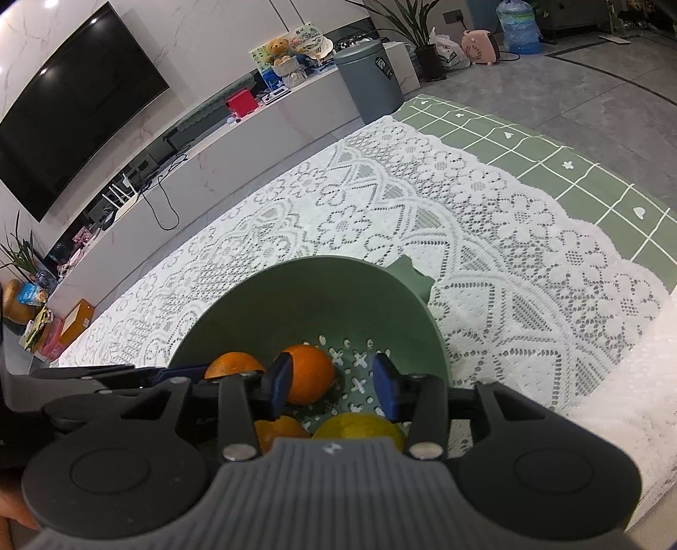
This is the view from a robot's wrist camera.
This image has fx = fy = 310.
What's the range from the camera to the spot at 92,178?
Looks like 1435 mm.
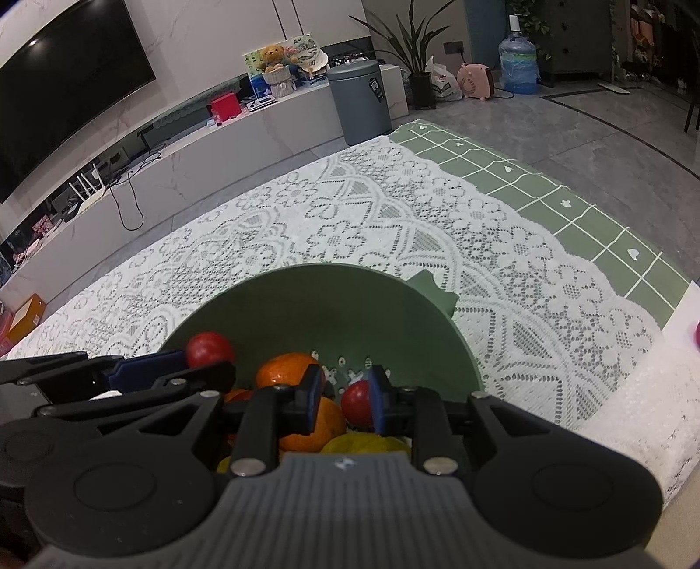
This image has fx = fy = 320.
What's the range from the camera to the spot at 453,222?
Looks like 322 mm.
